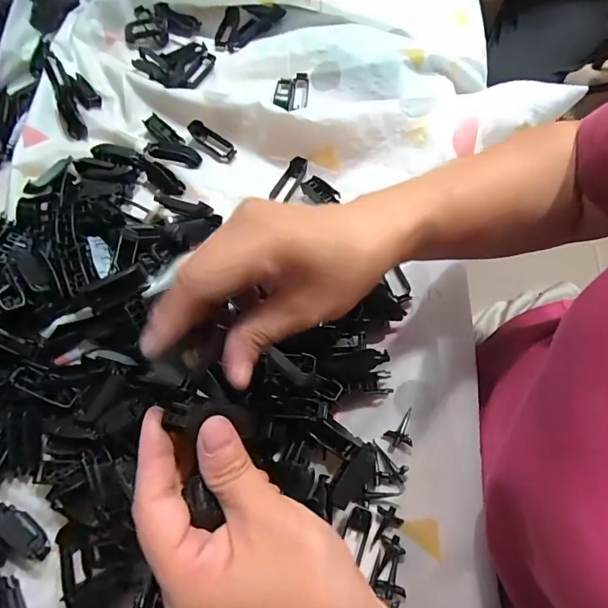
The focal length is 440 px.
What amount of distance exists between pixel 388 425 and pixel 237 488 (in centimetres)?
18.7

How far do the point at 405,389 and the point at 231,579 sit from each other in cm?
21.7

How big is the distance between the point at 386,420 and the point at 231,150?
299mm

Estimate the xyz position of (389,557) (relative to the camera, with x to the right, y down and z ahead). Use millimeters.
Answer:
(59, 176, 304)

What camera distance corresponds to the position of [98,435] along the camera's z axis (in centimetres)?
31.5

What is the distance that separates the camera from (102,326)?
35.5cm

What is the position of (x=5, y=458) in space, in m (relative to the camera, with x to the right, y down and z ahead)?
(-0.224, 0.116, 0.329)

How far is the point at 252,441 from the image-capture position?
334 millimetres

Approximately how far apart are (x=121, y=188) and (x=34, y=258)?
0.349ft

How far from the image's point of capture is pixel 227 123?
17.34 inches

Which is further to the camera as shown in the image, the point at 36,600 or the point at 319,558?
the point at 36,600

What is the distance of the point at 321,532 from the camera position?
0.611ft

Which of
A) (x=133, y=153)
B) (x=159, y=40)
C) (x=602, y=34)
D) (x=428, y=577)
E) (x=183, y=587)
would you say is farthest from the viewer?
(x=602, y=34)

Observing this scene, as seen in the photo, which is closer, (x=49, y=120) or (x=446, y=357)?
(x=446, y=357)

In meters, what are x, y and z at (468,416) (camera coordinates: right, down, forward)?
(0.126, 0.086, 0.335)

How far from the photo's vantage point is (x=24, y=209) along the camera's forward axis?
0.402 m

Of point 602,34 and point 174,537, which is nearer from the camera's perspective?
point 174,537

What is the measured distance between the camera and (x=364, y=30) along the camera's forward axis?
0.452 metres

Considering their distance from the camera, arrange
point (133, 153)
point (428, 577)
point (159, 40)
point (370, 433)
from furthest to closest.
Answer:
point (159, 40)
point (133, 153)
point (370, 433)
point (428, 577)

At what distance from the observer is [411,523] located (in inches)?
12.25

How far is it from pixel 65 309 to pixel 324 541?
279 millimetres

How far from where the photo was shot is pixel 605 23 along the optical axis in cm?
63.9

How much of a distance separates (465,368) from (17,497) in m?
0.359
